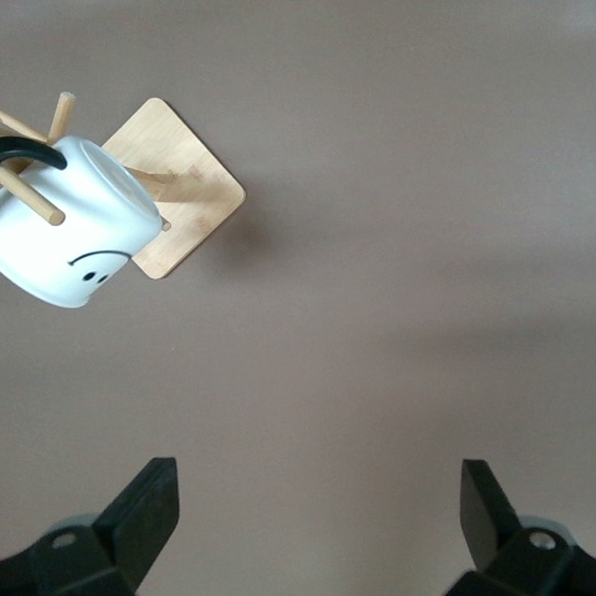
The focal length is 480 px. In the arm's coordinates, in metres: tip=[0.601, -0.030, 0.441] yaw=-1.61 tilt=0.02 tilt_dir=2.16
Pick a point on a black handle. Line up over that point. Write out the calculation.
Black handle: at (5, 148)
Where the gripper would land: (348, 317)
Offset right in the picture ≈ -0.185 m
Offset up in the picture ≈ 0.144 m
Picture right, in the arm's axes = (cos(yaw), sin(yaw)) = (cos(-1.61), sin(-1.61)) = (-0.039, -0.999)
Picture up, in the arm's axes = (-sin(yaw), cos(yaw)) = (0.999, -0.039)
Move = offset right × picture right + offset up × picture up = -0.185 × (-0.039, -0.999) + 0.144 × (0.999, -0.039) = (0.151, 0.179) m
New position = tip + move = (0.601, -0.030) + (0.151, 0.179) = (0.752, 0.149) m
Distance to move = √(0.151² + 0.179²) = 0.234 m
Lined up before moving (within 0.02 m)? 0.234 ≥ 0.02, so no
